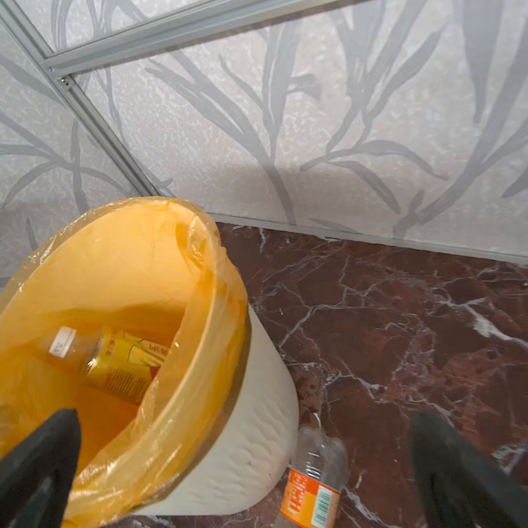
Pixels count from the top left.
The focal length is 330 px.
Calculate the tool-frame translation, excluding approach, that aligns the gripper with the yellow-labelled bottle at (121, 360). Left 137 mm, then down 199 mm.
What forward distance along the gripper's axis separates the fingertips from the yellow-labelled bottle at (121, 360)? 213 mm.
